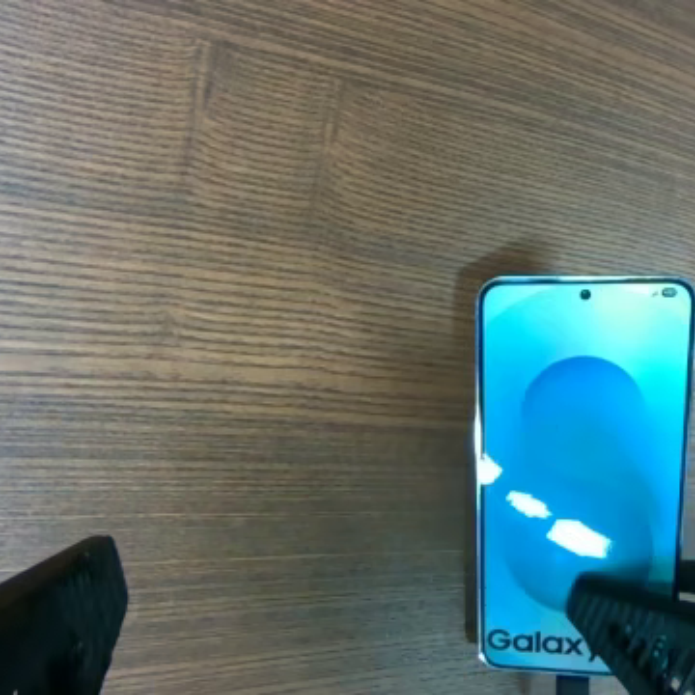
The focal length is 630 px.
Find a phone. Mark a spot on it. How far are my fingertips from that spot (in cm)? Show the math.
Where the fingertips would meet: pixel (427, 571), depth ~ 9.5 cm
Phone: pixel (583, 338), depth ~ 19.5 cm
Ahead = object depth - fingertip depth = 19.5 - 9.5 = 10.0 cm
Right of the fingertips ~ 4.8 cm
Down from the fingertips ~ -3.7 cm
Total distance = sqrt(ahead**2 + right**2 + down**2) = sqrt(10.0**2 + 4.8**2 + (-3.7)**2) = 11.7 cm
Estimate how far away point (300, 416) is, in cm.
19.4
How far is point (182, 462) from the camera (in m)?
0.182
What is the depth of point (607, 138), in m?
0.223
